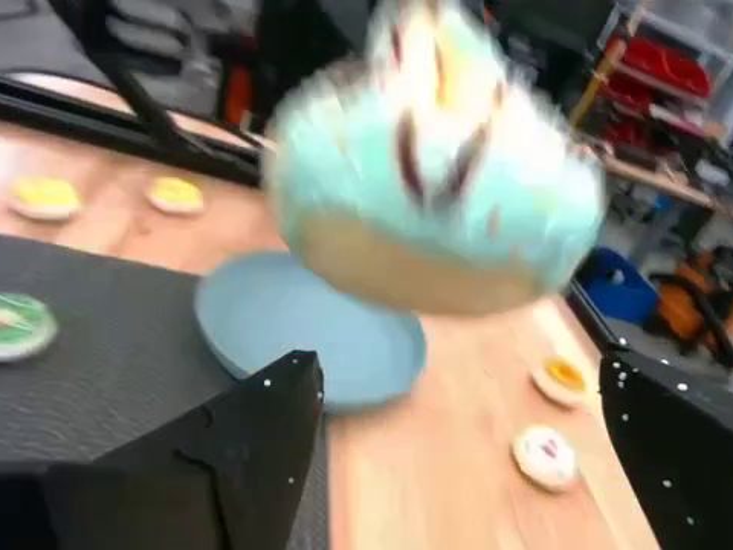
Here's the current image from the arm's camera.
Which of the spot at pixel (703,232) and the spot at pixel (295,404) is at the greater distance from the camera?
The spot at pixel (703,232)

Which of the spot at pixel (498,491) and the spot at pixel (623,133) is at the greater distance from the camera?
The spot at pixel (623,133)

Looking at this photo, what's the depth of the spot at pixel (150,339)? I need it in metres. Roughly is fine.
0.35 m

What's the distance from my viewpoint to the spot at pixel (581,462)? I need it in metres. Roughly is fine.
0.37 m

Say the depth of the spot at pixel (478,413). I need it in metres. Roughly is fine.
0.38 m

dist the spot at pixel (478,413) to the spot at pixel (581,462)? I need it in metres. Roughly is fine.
0.09 m

